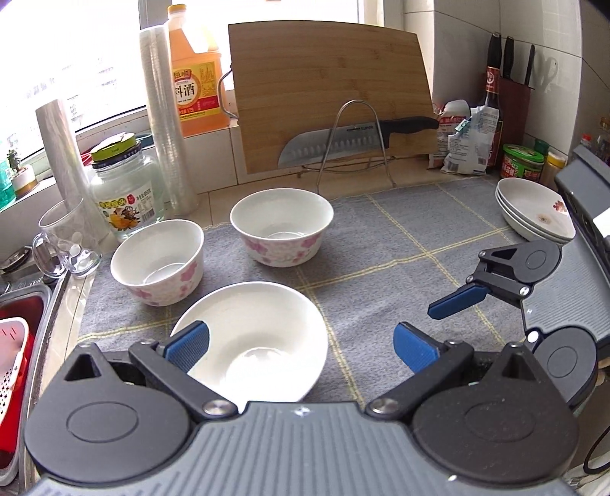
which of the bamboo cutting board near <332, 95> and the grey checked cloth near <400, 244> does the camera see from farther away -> the bamboo cutting board
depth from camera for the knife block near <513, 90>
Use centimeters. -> 41.0 centimetres
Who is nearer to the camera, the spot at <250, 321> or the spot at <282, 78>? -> the spot at <250, 321>
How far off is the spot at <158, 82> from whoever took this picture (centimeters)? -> 29.4 centimetres
